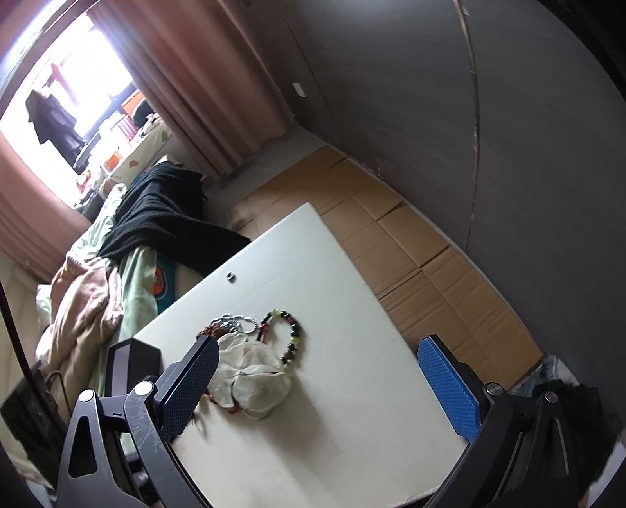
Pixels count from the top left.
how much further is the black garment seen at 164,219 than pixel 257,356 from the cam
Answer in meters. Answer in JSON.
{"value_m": 0.50}
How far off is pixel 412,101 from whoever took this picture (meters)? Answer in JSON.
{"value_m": 0.42}
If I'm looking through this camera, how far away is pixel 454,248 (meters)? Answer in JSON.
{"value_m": 0.66}
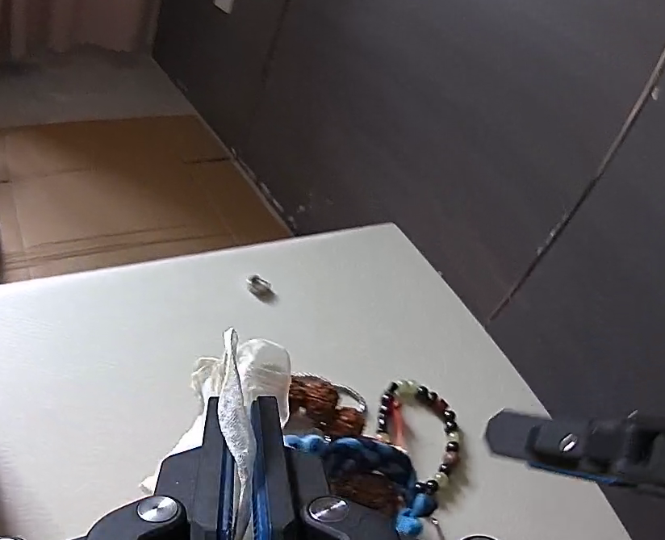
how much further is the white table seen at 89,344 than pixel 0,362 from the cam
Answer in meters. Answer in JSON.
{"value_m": 0.03}
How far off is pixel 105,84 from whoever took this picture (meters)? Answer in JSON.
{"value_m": 1.30}
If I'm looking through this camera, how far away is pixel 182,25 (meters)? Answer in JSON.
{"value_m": 1.33}
